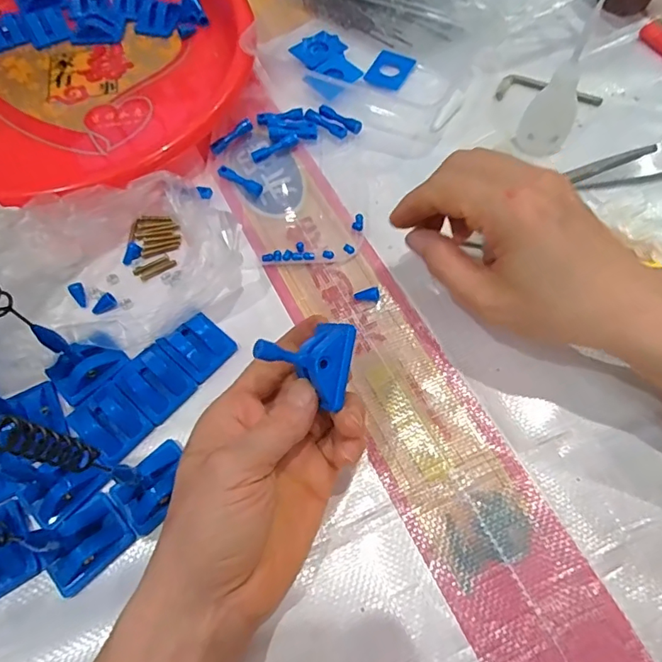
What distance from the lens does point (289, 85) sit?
41.0cm

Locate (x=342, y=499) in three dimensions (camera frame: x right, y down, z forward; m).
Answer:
(0.006, 0.093, 0.274)

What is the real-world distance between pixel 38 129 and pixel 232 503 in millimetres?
361

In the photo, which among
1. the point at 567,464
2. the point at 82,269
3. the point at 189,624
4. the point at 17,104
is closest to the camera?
the point at 189,624

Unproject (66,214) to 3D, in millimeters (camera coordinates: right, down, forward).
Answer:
(-166, -73, 311)

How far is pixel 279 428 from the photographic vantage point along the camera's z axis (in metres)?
0.231

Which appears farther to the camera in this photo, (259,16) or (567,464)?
(259,16)

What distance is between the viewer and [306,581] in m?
0.255

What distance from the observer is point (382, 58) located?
16.52 inches

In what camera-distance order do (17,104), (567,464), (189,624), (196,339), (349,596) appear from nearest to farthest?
(189,624)
(349,596)
(567,464)
(196,339)
(17,104)

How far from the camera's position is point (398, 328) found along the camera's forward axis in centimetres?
31.6

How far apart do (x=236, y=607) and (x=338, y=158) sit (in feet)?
0.998

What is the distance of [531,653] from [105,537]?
8.87 inches

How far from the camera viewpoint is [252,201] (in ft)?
1.200

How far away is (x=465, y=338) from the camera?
31.5cm

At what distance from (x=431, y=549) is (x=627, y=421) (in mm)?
137

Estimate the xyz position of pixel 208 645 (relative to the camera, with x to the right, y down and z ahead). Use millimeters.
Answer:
(-53, 135, 213)

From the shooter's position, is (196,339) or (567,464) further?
(196,339)

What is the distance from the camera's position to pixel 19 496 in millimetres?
281

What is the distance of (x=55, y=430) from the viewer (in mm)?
292

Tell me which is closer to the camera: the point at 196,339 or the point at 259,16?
the point at 196,339

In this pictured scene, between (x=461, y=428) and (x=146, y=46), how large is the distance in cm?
41.9

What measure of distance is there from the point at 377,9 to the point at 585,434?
0.376 m
